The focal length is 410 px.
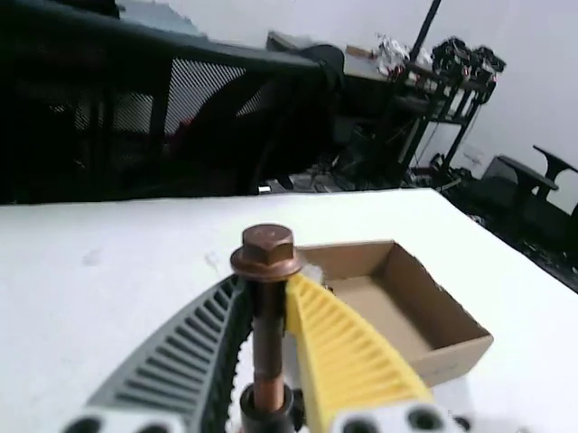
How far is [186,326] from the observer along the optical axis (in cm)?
9.7

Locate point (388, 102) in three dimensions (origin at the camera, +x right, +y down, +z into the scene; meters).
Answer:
(0.477, -0.555, 1.969)

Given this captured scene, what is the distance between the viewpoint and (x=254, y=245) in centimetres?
10.6

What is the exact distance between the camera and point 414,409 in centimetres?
7.4

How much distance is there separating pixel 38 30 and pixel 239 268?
441 mm

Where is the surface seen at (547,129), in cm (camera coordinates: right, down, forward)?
(129.9, -44.3, 205.9)

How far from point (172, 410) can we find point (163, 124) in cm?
55.1

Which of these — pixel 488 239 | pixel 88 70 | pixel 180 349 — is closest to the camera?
pixel 180 349

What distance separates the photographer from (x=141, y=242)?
41.6 cm

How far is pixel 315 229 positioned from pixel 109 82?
0.308 meters

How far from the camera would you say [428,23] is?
194.8cm

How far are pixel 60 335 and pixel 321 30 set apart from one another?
2.050 meters

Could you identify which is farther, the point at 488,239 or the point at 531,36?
the point at 531,36

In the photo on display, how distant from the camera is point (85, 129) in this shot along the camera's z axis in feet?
1.753

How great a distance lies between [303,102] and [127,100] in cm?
25.7

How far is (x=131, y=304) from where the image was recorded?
13.62 inches

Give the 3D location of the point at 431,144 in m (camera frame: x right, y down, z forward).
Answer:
(0.890, -0.457, 2.572)

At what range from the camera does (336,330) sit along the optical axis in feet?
0.310

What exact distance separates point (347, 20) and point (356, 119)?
0.495 meters

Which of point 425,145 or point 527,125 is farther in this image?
point 425,145

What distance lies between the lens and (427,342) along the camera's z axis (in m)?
0.400

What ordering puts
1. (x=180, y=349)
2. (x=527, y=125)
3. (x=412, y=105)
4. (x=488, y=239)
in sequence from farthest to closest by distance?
(x=527, y=125) > (x=412, y=105) > (x=488, y=239) > (x=180, y=349)

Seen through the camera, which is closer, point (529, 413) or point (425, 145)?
point (529, 413)
